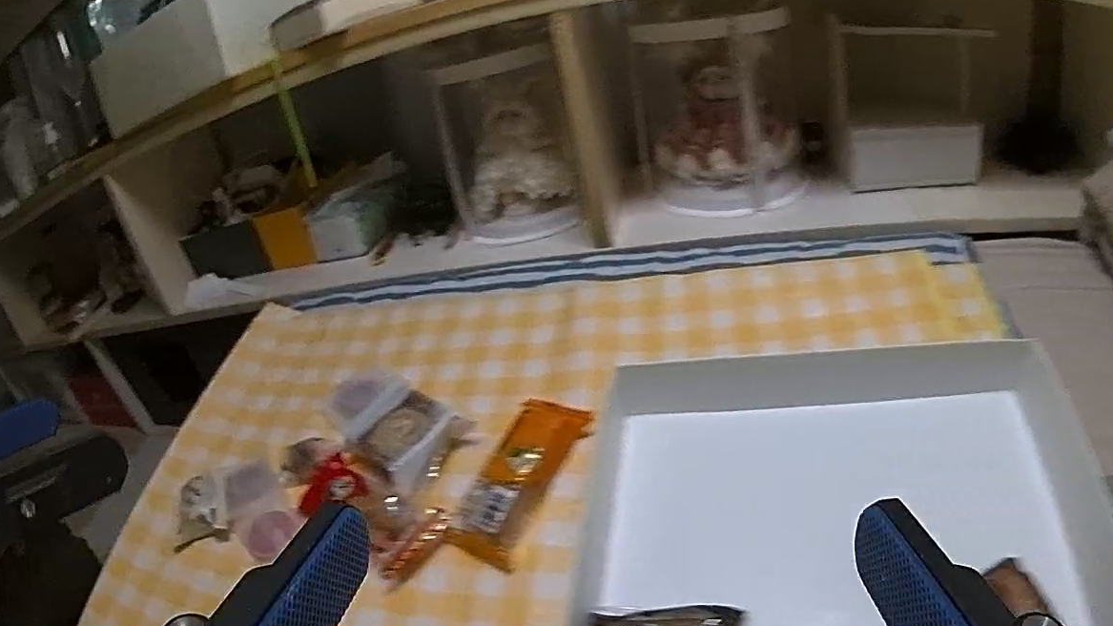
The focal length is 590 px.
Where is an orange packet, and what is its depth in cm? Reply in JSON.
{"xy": [527, 459], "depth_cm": 37.9}
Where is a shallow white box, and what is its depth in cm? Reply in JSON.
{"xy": [204, 37], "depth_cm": 45.4}
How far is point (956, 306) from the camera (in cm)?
43.2
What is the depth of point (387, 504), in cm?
36.7
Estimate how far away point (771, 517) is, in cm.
34.2
